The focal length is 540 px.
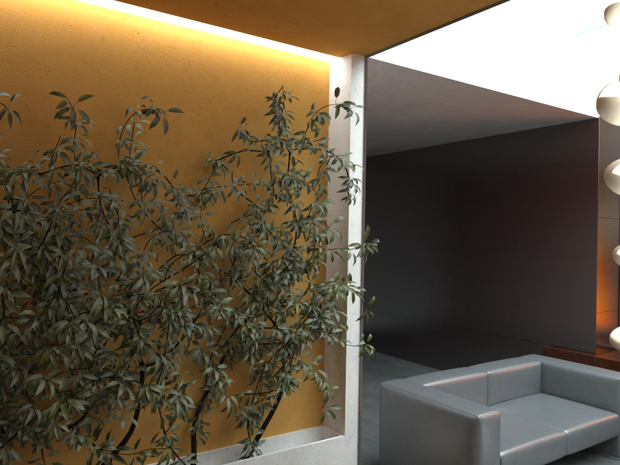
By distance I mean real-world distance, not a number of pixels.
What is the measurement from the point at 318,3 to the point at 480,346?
4.99m

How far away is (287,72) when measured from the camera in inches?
144

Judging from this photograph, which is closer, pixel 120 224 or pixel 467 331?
pixel 120 224

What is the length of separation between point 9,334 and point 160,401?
2.78ft

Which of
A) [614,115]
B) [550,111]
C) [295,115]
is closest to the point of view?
[614,115]

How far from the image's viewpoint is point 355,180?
349 cm

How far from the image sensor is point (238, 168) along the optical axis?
345cm

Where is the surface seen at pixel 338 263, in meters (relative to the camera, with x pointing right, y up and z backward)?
(0.20, -0.22, -3.73)

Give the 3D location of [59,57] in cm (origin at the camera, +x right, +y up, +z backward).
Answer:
(-133, 93, -285)

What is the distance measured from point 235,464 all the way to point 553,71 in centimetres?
434

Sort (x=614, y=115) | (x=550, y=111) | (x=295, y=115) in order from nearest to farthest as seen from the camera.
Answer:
(x=614, y=115), (x=295, y=115), (x=550, y=111)

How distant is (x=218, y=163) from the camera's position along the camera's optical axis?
10.5 ft

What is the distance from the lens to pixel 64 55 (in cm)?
287

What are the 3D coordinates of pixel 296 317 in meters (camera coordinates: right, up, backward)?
(-0.09, -0.59, -3.71)

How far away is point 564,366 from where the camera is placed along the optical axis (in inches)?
184

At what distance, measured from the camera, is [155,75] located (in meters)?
3.14

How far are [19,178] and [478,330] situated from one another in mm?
5458

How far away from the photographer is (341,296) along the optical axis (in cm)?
340

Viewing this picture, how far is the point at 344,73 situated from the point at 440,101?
153 centimetres

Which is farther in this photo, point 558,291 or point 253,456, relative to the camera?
point 558,291

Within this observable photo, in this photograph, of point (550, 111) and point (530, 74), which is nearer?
point (530, 74)

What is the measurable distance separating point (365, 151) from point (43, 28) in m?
2.06

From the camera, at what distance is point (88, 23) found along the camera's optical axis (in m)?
2.94
